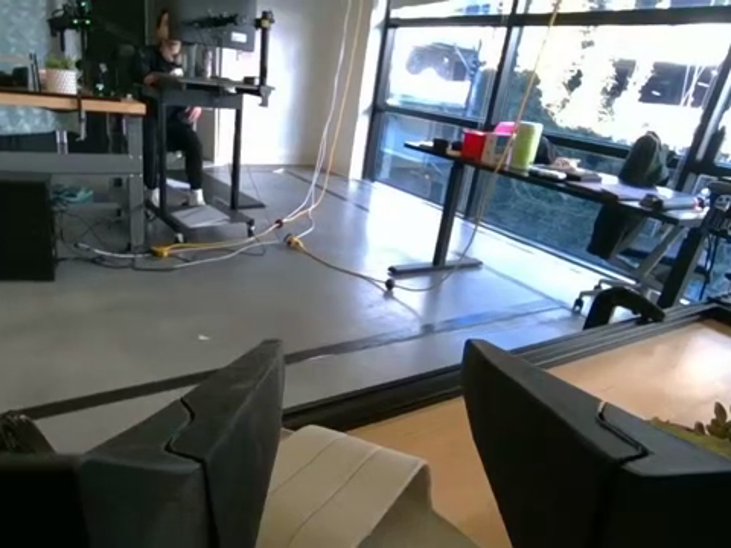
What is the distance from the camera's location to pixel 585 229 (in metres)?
3.481

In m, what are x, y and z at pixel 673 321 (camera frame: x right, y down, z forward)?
(0.390, 0.061, 0.649)

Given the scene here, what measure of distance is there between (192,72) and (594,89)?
8.859 ft

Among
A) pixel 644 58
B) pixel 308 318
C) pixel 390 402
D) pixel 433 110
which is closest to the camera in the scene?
pixel 390 402

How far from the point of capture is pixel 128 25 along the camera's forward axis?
8.593 feet

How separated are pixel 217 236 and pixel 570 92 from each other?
2.708 m

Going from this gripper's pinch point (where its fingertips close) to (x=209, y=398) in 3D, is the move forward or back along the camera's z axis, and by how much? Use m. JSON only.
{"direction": "back", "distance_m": 0.036}

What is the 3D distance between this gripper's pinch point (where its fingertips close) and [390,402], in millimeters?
302

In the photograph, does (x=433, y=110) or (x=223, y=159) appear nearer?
(x=223, y=159)

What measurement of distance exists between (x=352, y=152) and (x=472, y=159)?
289.0 cm

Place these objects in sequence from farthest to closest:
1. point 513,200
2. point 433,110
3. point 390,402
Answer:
point 433,110
point 513,200
point 390,402

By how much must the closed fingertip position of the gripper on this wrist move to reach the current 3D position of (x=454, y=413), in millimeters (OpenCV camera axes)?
(71, 95, 301)

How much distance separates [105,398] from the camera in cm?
162.6

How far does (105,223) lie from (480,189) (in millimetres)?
2712

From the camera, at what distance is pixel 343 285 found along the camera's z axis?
2.838 m

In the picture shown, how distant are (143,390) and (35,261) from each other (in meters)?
1.135

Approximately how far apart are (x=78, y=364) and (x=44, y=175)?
3.593 feet

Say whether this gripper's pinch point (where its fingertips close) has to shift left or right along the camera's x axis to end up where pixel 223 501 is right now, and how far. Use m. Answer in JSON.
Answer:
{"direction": "left", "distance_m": 0.021}

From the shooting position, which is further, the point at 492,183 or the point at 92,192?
the point at 492,183

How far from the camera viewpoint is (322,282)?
284.1 centimetres

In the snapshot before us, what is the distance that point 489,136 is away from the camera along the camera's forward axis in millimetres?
2447

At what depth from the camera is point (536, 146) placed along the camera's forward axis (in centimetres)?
242.2

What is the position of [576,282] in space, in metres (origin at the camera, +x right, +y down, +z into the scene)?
(1.419, 0.058, 3.432)

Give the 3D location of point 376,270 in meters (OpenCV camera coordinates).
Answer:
(0.065, -0.023, 3.114)

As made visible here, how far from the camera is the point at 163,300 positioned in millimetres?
2338

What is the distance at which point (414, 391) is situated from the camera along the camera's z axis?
0.417 m
